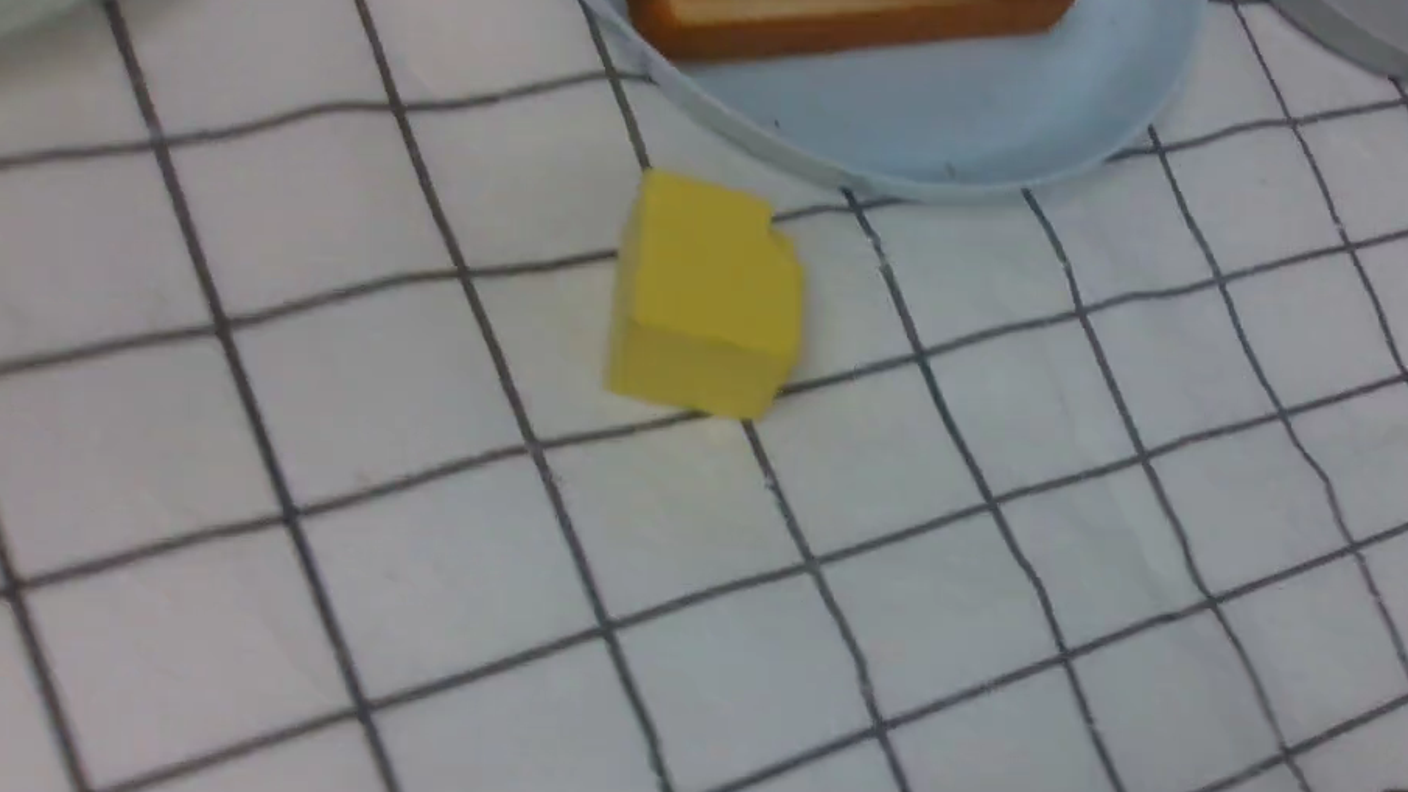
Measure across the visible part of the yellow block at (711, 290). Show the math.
Physical size ≈ 4.7 cm
Edge pixels: (689, 409), (731, 191)
Size in pixels = √((731 - 689)² + (409 - 191)²) = 222 px
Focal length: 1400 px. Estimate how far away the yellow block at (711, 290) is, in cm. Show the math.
Distance = focal length · physical size / size in pixels = 1400 · 4.7 / 222 = 29.6 cm
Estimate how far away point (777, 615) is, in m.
0.307
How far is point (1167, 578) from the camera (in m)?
0.345
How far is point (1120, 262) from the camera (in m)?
0.370
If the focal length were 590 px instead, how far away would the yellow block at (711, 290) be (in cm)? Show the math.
Distance = focal length · physical size / size in pixels = 590 · 4.7 / 222 = 12.5 cm
